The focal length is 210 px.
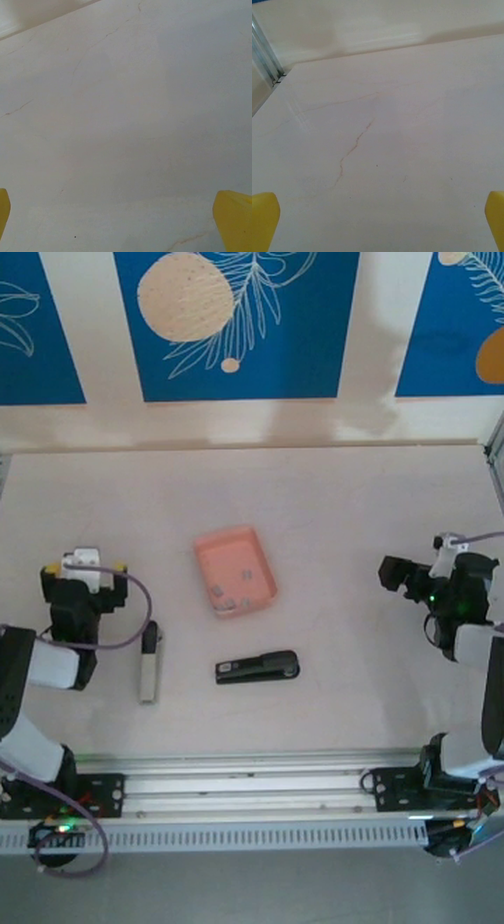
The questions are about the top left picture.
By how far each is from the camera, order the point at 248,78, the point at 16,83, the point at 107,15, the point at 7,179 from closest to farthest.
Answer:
the point at 248,78 < the point at 7,179 < the point at 16,83 < the point at 107,15

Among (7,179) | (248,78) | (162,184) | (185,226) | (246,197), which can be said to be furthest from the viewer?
(7,179)

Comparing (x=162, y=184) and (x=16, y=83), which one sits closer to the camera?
(x=162, y=184)

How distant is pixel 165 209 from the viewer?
0.523 ft

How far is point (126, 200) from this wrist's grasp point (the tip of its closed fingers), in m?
0.083

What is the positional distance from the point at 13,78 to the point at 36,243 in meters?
0.267

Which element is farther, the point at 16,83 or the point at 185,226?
the point at 16,83

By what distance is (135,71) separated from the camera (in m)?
0.249

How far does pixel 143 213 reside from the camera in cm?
16.2

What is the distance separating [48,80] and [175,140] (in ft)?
0.674

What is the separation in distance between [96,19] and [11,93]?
0.186 metres

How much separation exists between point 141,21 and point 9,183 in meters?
0.274

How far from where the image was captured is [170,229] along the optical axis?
151 mm

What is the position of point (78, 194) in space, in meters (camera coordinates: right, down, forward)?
(-0.044, 0.063, 0.187)

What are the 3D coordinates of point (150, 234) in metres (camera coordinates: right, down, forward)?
(0.017, 0.080, 0.153)

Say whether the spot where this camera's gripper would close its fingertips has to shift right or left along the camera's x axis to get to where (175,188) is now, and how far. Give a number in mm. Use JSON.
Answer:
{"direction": "right", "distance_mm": 45}

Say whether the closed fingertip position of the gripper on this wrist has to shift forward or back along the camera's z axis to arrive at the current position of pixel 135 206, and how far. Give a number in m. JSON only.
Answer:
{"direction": "forward", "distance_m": 0.073}

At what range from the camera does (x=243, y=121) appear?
178mm

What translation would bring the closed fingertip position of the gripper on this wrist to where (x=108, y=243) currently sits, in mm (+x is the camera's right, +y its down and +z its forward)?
(-7, 57, 64)

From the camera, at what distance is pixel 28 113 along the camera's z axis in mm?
270

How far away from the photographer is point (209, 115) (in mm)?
190

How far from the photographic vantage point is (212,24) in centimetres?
25.1

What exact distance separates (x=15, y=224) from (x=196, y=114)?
0.199 meters

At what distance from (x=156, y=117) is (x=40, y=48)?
26.8cm

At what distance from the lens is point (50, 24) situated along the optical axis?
0.392 meters

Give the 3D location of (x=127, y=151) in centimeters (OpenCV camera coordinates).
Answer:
(0.1, 2.4, 19.5)

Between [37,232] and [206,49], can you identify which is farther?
[206,49]
